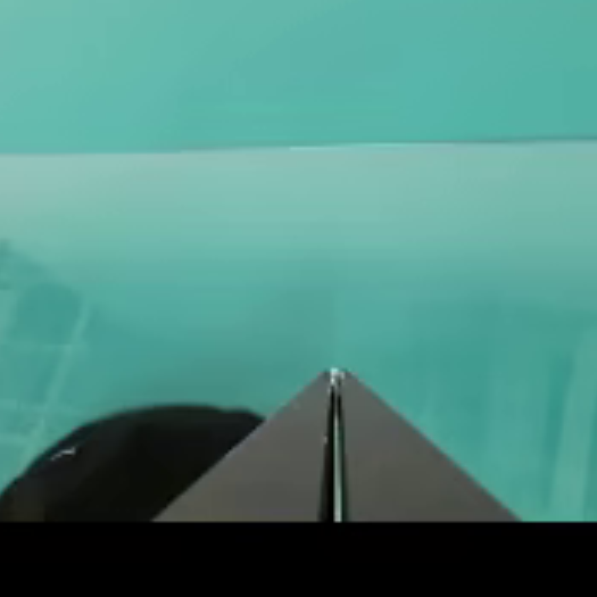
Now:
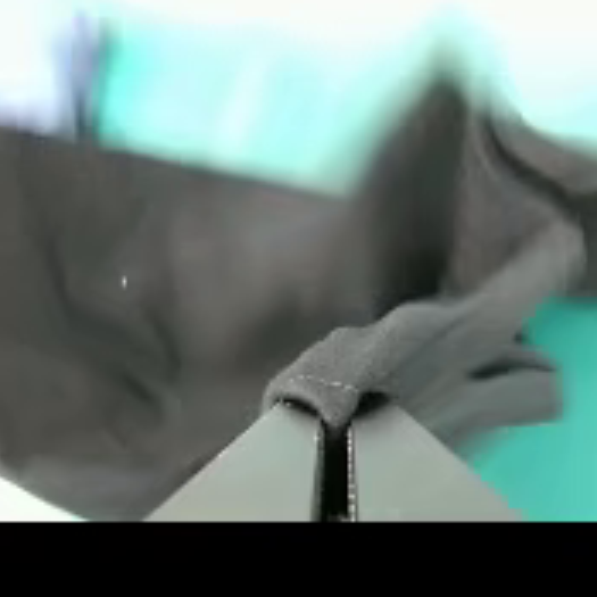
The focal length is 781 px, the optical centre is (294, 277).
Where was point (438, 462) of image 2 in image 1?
on the gripper
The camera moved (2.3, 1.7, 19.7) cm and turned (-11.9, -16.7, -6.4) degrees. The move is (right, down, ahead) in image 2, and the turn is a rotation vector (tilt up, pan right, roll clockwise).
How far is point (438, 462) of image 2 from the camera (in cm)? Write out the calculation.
In image 1: it moves with the camera, so can't triangulate
Estimated depth: about 12.1 cm
